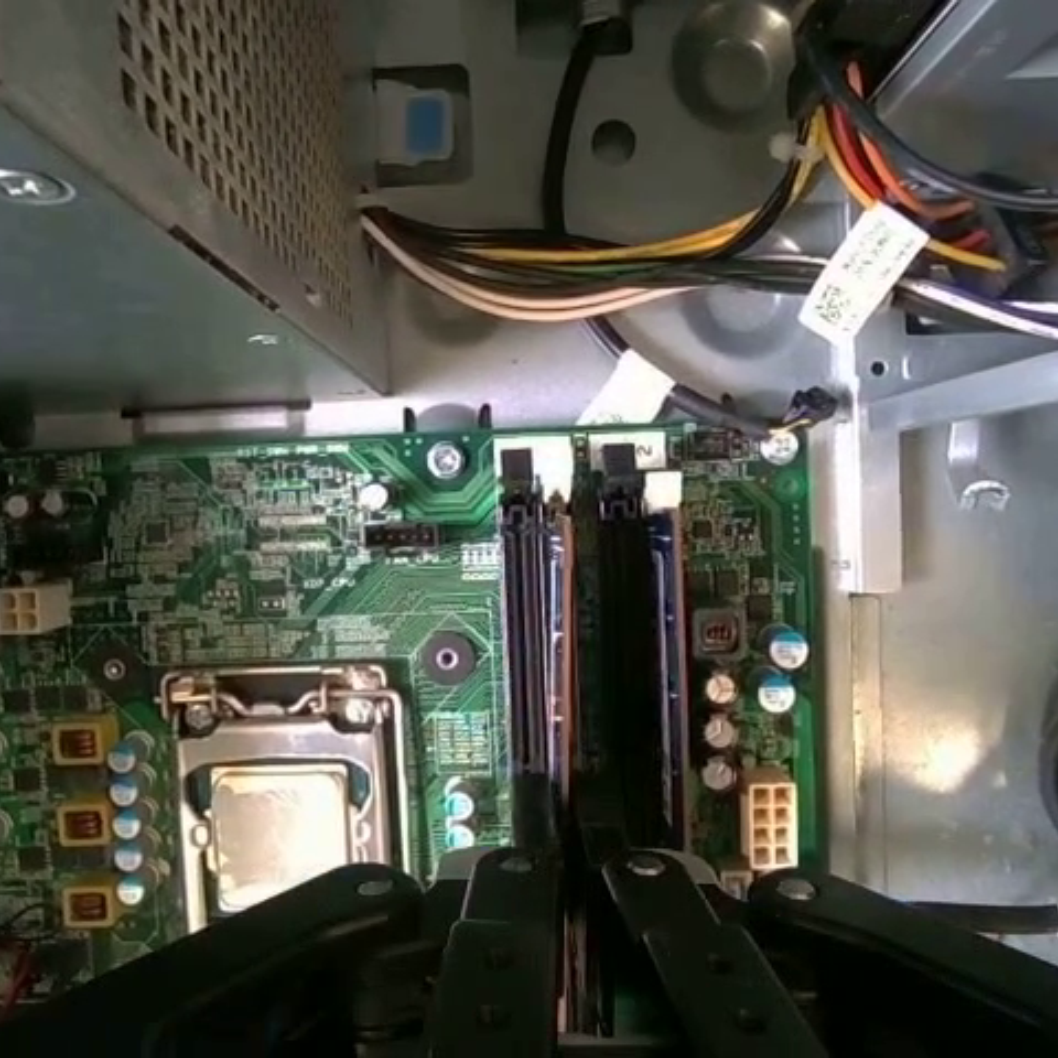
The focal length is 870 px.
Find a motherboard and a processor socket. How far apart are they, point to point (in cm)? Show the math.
Motherboard: pixel (120, 693), depth ~ 19.4 cm
Processor socket: pixel (289, 750), depth ~ 19.0 cm
Offset in the image plane ~ 4.1 cm
Depth offset = 19.4 - 19.0 = 0.4 cm
Straight-line distance = sqrt(offset in the image plane**2 + depth offset**2) = sqrt(4.1**2 + 0.4**2) = 4.1 cm
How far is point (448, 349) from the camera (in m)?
0.198
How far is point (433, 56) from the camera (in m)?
0.195
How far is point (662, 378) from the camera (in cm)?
18.8
